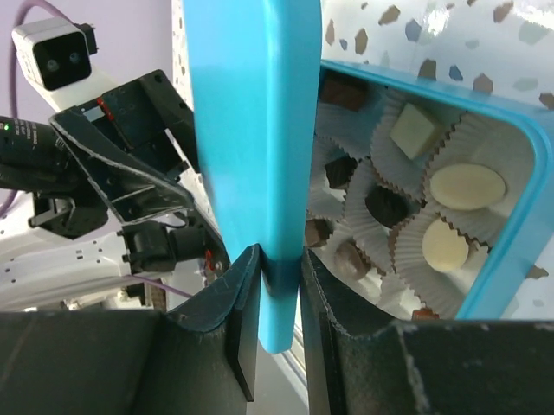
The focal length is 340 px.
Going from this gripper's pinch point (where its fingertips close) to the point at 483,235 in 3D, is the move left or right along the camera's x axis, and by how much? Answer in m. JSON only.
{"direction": "right", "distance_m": 0.111}

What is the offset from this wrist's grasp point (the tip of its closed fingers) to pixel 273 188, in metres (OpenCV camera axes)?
(-0.002, -0.026, -0.037)

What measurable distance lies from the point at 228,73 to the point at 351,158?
0.556 feet

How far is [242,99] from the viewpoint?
126 millimetres

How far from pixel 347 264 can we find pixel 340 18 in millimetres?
211

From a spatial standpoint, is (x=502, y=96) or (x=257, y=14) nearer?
(x=257, y=14)

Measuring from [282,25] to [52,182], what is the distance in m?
0.336

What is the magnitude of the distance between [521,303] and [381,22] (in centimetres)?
21.6

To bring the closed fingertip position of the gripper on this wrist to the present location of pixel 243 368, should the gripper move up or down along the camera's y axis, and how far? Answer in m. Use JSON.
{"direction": "down", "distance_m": 0.019}

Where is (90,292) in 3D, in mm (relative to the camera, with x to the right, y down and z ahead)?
(-314, 130, 548)

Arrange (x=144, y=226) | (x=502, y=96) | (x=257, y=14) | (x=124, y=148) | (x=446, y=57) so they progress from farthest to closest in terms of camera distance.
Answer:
1. (x=144, y=226)
2. (x=124, y=148)
3. (x=446, y=57)
4. (x=502, y=96)
5. (x=257, y=14)

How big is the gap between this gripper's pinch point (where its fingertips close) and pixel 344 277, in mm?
173

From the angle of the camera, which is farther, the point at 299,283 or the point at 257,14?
the point at 299,283

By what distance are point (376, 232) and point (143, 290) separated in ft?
5.492

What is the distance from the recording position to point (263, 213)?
125mm

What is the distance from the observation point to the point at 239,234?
0.177 m

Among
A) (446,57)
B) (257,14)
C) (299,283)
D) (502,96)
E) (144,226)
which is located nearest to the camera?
(257,14)

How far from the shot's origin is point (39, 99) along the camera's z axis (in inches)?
25.48

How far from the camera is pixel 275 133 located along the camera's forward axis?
4.01 inches

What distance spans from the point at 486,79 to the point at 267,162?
164mm

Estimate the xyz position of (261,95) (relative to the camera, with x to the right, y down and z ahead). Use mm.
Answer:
(-7, -36, 103)

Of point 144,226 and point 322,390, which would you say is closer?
point 322,390

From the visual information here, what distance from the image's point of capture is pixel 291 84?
9.5 centimetres

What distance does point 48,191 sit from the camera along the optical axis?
347mm

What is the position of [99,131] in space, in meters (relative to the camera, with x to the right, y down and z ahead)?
(-0.144, -0.063, 0.263)

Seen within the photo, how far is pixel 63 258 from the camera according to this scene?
0.511m

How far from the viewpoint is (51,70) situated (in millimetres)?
263
